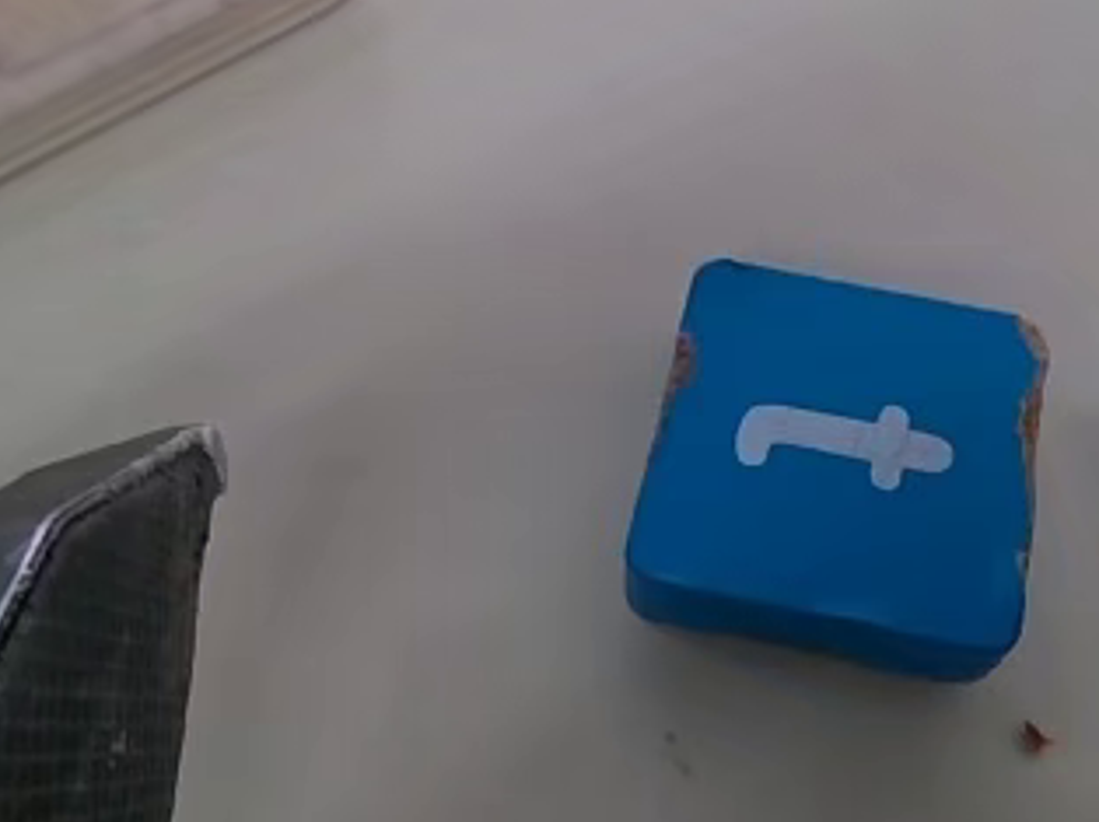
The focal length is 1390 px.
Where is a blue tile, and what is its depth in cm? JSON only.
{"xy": [838, 501], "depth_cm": 10.6}
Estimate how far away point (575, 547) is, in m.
0.120
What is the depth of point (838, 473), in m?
0.107
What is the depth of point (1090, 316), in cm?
13.1
